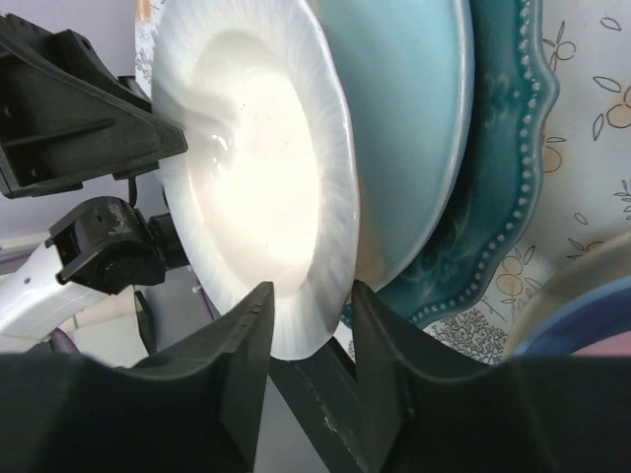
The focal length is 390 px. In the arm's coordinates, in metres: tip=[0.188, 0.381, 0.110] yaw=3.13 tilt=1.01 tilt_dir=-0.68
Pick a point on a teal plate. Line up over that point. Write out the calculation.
Teal plate: pixel (485, 219)
Where the gripper would land: (323, 286)
Offset right in the picture ≈ 0.040 m
Offset up in the picture ≈ 0.028 m
Picture right, in the arm's axes = (cos(yaw), sin(yaw)) = (cos(3.13), sin(3.13)) = (-1.000, 0.012)
Picture up, in the arm's axes = (-sin(yaw), cos(yaw)) = (-0.012, -1.000)
Move = offset right * picture right + offset up * picture up = 0.040 * (-1.000, 0.012) + 0.028 * (-0.012, -1.000) = (-0.040, -0.028) m
New position = tip + move = (0.188, 0.381) + (-0.040, -0.028) = (0.148, 0.353) m
Length of the move = sqrt((-0.040)^2 + (-0.028)^2) = 0.049 m
Lined up already (within 0.02 m)? 0.049 >= 0.02, so no
